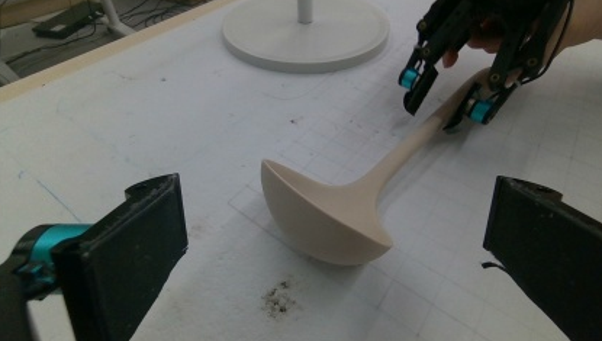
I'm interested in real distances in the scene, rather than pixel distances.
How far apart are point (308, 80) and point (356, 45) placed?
0.259ft

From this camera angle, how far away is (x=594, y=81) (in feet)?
1.080

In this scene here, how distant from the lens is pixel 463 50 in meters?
0.377

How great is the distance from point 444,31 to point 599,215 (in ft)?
0.559

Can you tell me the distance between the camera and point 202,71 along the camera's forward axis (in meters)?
0.339

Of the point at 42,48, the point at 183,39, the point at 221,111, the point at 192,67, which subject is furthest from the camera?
the point at 42,48

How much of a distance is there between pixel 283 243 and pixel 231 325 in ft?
0.182

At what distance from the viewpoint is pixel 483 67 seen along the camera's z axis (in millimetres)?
350

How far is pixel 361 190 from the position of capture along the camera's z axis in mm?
213

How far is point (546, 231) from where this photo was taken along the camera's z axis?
7.4 cm

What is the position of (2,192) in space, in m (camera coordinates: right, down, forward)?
(-0.217, 0.016, 0.229)

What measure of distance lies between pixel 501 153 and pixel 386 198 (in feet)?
0.373

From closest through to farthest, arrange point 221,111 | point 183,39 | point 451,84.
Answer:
point 221,111, point 451,84, point 183,39

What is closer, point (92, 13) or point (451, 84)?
point (451, 84)

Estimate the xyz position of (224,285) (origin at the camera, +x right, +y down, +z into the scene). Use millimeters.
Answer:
(-44, 66, 181)

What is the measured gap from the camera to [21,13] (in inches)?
72.97

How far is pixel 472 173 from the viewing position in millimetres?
240

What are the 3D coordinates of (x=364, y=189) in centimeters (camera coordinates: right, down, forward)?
(4.3, 1.3, 21.3)

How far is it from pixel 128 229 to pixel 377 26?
15.84 inches

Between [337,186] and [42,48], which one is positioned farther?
[42,48]

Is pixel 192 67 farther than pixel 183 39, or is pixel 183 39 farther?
pixel 183 39

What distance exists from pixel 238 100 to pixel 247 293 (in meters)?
0.187

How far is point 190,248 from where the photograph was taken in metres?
0.197
